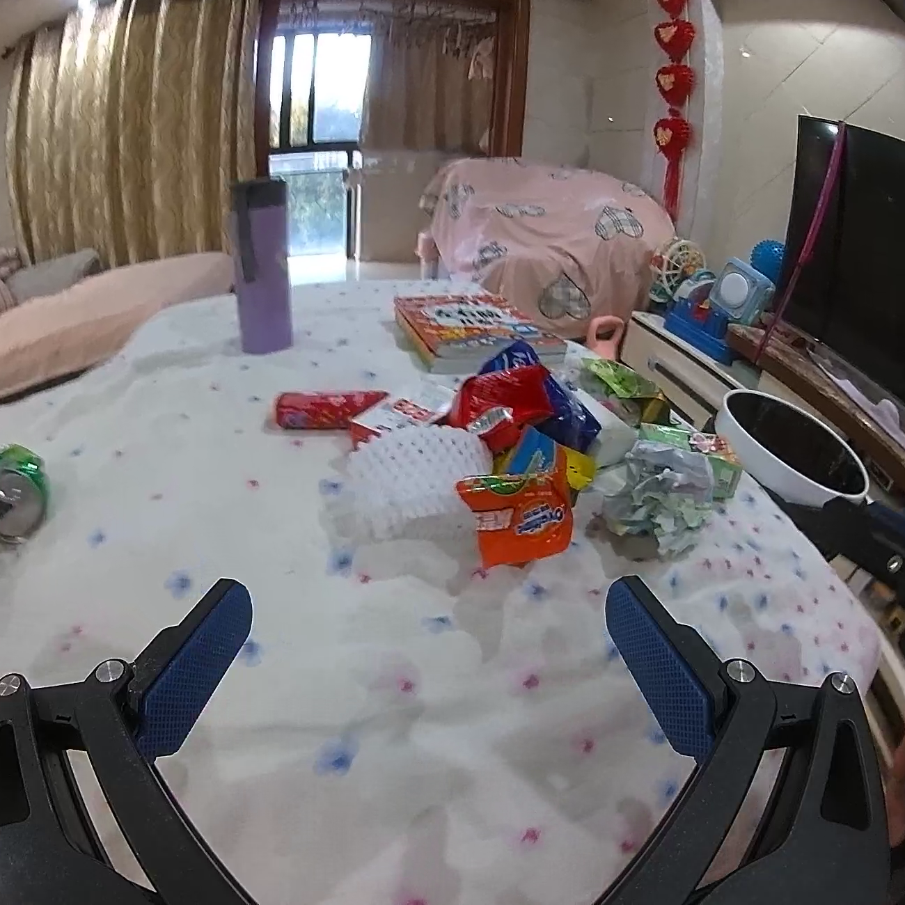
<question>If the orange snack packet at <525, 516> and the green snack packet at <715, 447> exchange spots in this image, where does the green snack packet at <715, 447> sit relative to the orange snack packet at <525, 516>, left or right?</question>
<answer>left</answer>
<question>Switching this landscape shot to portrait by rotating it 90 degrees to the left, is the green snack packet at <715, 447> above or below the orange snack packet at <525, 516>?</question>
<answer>above</answer>
